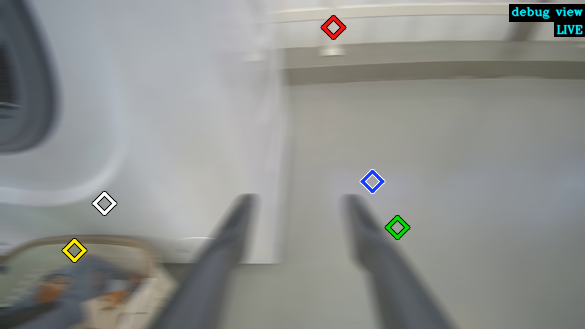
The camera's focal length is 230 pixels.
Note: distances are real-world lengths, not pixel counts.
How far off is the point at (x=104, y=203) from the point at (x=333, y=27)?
0.85 metres
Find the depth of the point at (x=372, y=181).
0.54 metres
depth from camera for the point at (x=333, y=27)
0.80 metres
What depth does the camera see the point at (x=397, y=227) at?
0.45 metres
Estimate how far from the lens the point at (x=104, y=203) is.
0.27 metres
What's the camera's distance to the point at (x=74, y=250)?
0.35 metres
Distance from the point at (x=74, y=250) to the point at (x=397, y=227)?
0.57 metres
